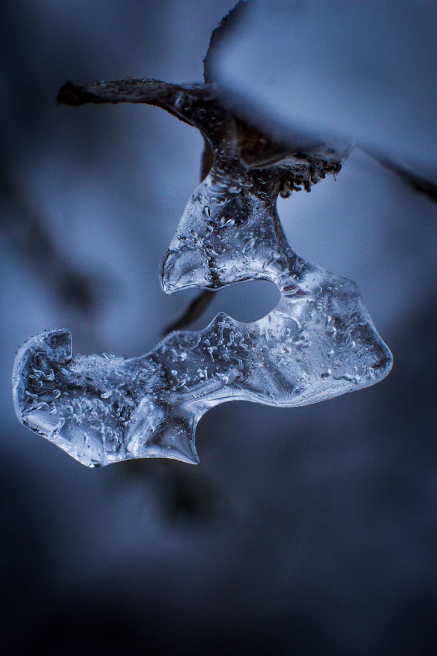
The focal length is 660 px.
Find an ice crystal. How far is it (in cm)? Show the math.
Position in the image: (228, 347)
Edge pixels: (107, 463), (320, 146)
Span in pixels = sqrt((320 - 107)^2 + (463 - 146)^2) = 382 px
Actual span ≈ 4.5 cm
Distance from the camera = focal length * actual span / span in pixels = 660 * 4.5 / 382 = 7.8 cm
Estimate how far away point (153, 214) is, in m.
0.11
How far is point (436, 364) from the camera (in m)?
0.12
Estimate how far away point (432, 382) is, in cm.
11.7
